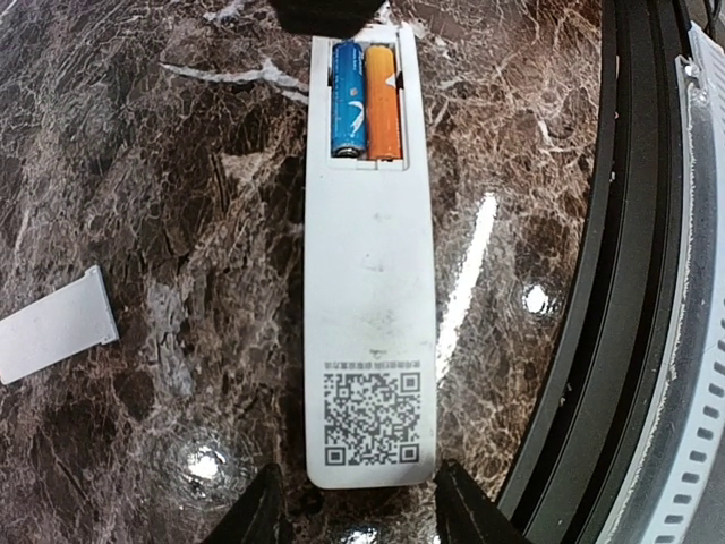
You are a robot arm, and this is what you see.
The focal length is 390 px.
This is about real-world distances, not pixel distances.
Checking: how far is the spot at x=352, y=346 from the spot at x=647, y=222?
The distance is about 14.0 centimeters.

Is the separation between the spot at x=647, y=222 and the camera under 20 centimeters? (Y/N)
Y

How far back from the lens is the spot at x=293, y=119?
Roughly 12.9 centimeters.

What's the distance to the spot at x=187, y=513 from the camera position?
The camera is 10.6 centimeters from the spot at x=187, y=513.

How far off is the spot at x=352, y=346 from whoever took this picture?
About 9.8 centimeters from the camera.

